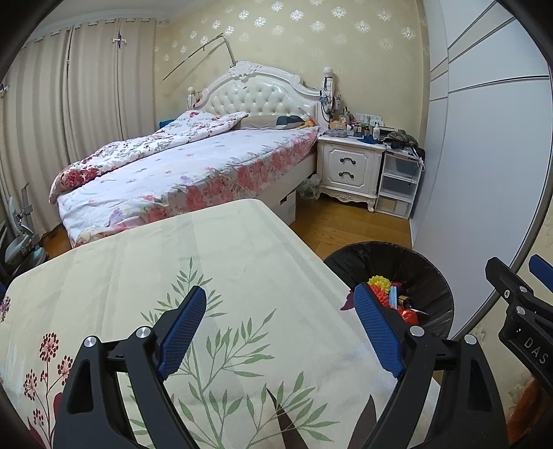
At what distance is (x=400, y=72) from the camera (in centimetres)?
124.0

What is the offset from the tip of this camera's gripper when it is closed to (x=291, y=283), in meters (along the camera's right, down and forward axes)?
(0.015, 0.027, 0.120)

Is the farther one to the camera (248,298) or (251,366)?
(248,298)

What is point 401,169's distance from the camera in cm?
139.9

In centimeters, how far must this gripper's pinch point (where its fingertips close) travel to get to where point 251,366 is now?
9.8

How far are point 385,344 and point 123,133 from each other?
10.339 ft

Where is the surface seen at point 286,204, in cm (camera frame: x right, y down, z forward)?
(4.1, -17.7, 136.7)

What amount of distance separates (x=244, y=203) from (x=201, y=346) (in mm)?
303

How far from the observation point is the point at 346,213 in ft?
5.343

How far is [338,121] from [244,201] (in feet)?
5.356

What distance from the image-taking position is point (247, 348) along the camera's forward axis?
182mm

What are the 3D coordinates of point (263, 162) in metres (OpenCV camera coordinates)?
(-0.076, -0.336, 0.977)

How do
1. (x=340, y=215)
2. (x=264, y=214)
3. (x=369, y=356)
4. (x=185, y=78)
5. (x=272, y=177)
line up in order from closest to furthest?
1. (x=369, y=356)
2. (x=264, y=214)
3. (x=272, y=177)
4. (x=340, y=215)
5. (x=185, y=78)

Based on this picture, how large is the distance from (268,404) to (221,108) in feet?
8.575

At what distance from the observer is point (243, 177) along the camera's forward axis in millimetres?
875

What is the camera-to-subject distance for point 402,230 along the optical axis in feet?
4.689

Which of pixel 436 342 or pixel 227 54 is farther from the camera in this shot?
pixel 227 54

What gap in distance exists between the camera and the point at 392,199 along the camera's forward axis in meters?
1.550

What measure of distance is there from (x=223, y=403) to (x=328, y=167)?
1684 millimetres

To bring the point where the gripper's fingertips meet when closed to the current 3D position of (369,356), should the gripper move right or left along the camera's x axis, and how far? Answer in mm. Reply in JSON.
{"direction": "right", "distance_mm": 87}

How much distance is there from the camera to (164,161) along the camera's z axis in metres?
0.887

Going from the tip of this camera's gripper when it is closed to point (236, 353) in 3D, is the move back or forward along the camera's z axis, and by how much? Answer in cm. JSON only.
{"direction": "forward", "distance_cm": 4.6}

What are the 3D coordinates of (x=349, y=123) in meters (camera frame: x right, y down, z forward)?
(0.617, -0.969, 1.633)

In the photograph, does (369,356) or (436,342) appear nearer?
(436,342)

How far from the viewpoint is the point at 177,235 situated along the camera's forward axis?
33.8 cm

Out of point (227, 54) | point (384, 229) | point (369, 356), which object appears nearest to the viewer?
point (369, 356)

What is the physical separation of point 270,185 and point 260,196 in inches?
4.40
